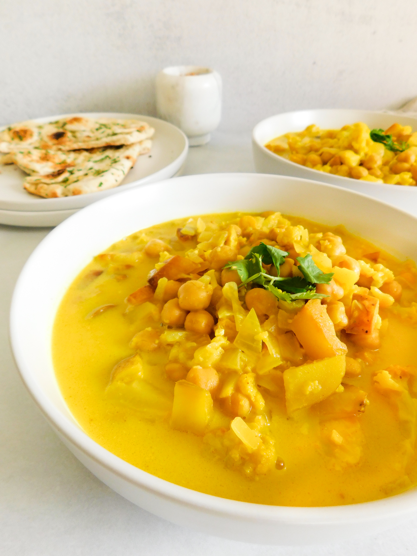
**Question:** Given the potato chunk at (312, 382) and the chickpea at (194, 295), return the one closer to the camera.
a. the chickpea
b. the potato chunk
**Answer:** b

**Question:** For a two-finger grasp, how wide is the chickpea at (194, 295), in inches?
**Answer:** 0.5 inches

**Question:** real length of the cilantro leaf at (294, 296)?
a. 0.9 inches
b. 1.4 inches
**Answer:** a

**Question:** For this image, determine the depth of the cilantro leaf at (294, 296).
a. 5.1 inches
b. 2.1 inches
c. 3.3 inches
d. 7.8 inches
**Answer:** d

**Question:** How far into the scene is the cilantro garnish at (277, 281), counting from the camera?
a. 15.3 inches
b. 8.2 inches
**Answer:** b

